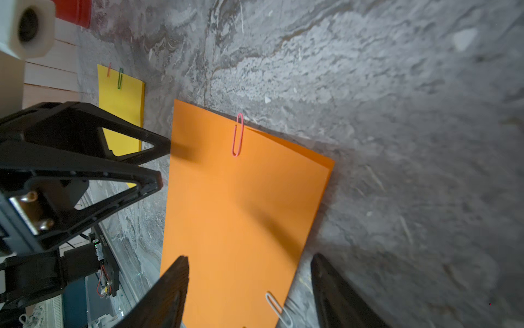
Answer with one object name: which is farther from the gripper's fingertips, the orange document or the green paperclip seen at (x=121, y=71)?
the green paperclip

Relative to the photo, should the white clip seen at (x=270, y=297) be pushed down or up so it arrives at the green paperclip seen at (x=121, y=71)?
up

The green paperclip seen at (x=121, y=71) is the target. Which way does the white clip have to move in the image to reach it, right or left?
left

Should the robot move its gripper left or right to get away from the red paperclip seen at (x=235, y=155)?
right

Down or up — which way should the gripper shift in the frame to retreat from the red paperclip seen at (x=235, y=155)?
down

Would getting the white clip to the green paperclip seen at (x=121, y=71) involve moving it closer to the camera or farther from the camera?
farther

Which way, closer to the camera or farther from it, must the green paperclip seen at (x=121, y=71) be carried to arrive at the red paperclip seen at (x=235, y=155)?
closer

